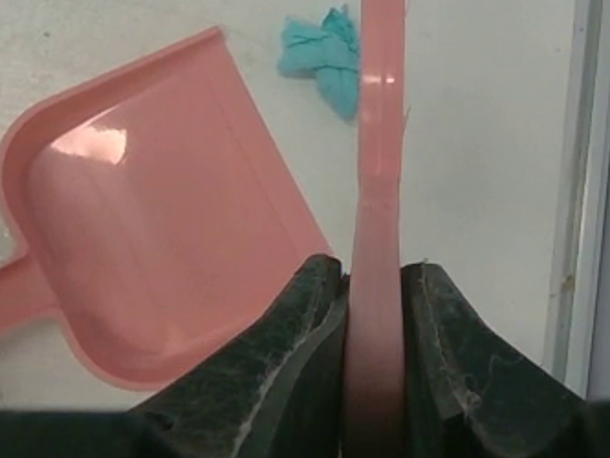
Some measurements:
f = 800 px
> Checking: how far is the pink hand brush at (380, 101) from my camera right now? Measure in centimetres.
The pink hand brush at (380, 101) sits about 16.6cm away.
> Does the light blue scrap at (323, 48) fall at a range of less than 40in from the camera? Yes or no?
yes
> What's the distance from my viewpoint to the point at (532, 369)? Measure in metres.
I'd estimate 0.088m.
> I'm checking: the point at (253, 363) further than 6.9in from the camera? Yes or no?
no
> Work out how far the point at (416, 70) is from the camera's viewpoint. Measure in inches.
The point at (416, 70) sits about 16.3in away.
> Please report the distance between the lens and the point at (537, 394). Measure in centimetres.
Maybe 8.0cm.
